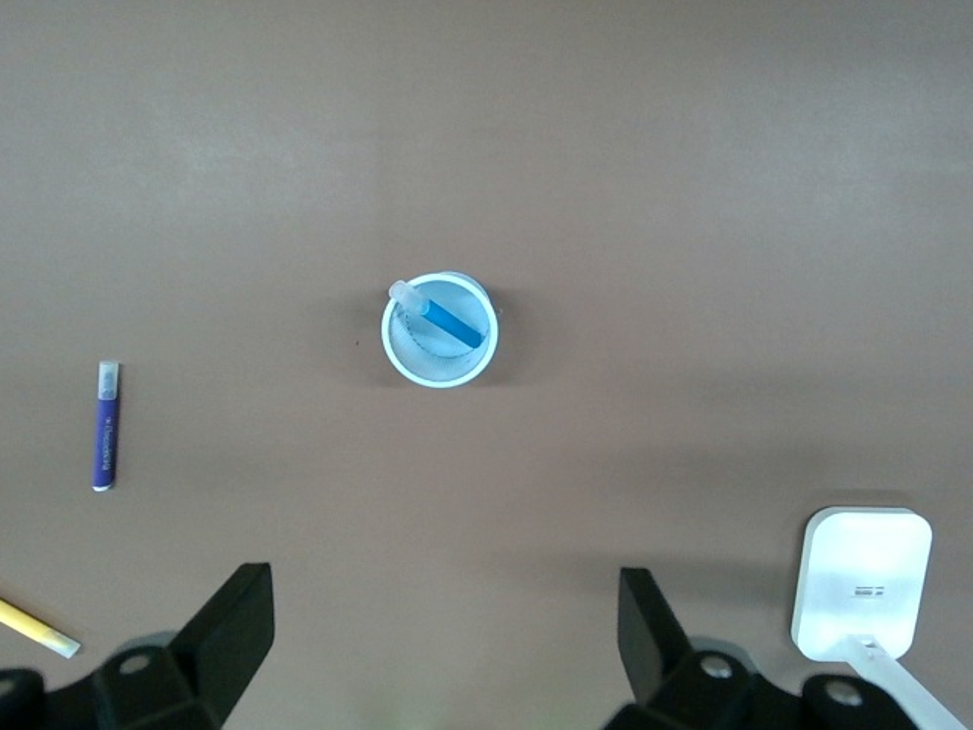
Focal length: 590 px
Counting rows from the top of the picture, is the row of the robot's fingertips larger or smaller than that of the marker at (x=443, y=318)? larger
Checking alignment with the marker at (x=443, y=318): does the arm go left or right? left
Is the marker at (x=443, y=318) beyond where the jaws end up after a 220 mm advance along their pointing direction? yes
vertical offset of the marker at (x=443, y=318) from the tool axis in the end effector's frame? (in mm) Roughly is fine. 62 mm up
